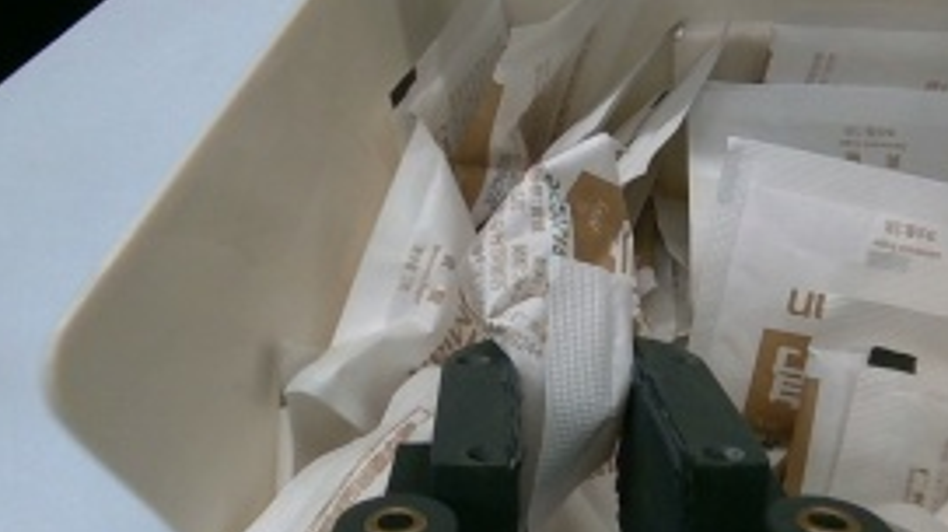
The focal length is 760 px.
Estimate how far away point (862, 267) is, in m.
0.123
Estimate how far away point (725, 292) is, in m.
0.126
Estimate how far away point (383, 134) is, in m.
0.148
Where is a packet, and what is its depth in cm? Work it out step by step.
Position in the image: (942, 50)
Endpoints: (900, 19), (905, 85)
Span in pixels = sqrt((905 - 900)**2 + (85 - 19)**2) = 66 px
Actual span ~ 1.3 cm
Depth = focal length * actual span / span in pixels = 760 * 1.3 / 66 = 15.0 cm
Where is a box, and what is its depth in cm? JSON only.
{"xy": [211, 302], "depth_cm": 11.5}
